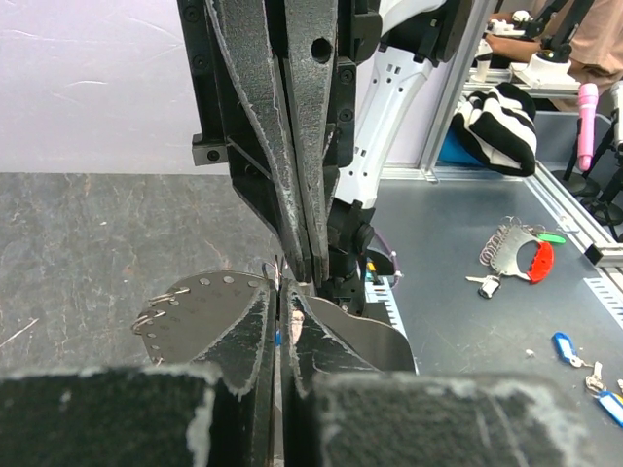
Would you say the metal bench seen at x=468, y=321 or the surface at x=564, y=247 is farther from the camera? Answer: the surface at x=564, y=247
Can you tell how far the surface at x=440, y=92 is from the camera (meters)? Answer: 0.826 m
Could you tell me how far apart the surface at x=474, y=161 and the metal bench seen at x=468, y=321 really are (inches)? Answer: 17.3 in
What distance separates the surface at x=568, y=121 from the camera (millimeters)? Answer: 1249 mm
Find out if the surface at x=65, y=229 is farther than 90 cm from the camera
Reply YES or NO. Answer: NO
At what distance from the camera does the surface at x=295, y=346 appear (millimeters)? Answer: 88 mm
